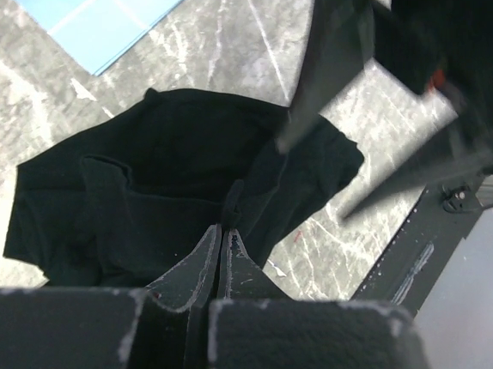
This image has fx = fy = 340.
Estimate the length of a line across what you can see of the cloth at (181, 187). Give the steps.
Physical size ≈ 36.4 cm
Opposite edges: (15, 187), (343, 187)
Size in pixels = 343 - 15 = 328 px
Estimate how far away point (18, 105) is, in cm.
30.2
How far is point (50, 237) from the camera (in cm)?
30.2
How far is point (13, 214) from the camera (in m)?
0.302
